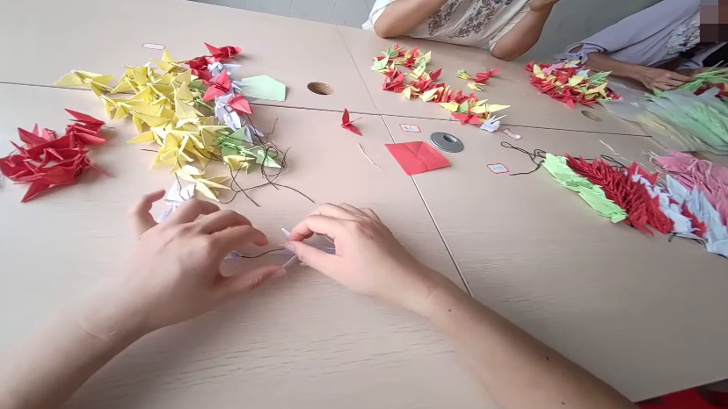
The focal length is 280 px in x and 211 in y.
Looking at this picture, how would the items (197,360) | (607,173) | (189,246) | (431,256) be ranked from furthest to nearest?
(607,173)
(431,256)
(197,360)
(189,246)

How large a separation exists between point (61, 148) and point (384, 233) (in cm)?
36.3

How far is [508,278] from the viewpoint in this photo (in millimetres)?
384

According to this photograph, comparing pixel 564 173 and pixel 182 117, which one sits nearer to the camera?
pixel 182 117

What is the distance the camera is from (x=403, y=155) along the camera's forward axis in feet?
1.469

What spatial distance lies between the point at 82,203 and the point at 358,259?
10.83 inches

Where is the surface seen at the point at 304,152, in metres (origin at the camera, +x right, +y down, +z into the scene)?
(-0.084, -0.098, 0.378)

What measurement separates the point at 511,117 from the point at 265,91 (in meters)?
0.576

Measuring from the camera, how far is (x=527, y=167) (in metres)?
0.557

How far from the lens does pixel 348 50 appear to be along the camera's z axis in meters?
0.639

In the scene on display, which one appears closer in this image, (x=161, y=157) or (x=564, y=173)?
(x=161, y=157)

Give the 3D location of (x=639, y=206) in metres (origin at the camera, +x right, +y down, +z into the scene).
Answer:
(0.451, -0.003, 0.568)

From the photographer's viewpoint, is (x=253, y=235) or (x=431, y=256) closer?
(x=253, y=235)

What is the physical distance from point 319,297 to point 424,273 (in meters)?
0.109

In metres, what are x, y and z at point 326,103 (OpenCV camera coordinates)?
(-0.066, -0.242, 0.474)

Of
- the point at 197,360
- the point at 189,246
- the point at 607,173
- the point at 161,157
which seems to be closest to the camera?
the point at 189,246

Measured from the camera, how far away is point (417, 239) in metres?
0.367

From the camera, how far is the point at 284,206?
1.051 ft

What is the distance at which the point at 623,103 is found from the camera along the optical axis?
3.124ft

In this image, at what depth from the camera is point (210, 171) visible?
1.014ft

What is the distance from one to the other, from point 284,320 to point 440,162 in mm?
359

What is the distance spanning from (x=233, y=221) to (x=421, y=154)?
0.332m

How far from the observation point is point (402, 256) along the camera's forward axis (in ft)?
0.793
